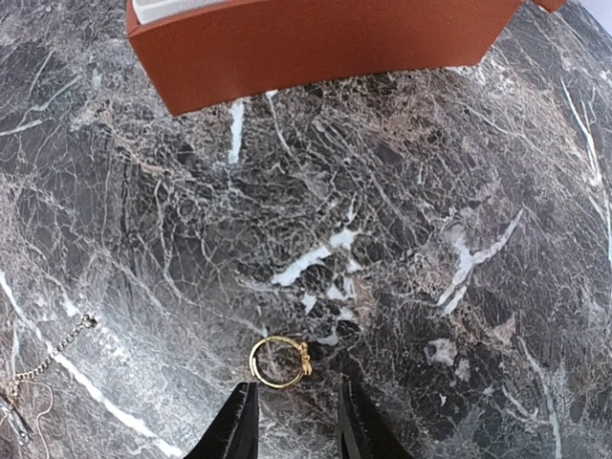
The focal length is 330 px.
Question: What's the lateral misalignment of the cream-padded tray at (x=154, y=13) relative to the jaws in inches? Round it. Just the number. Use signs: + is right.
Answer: -2

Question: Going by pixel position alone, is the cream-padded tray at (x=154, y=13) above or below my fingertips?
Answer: above

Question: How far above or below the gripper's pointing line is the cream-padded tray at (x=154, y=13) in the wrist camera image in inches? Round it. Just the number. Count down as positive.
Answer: -5

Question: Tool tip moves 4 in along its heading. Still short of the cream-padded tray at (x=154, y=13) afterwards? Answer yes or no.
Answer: no

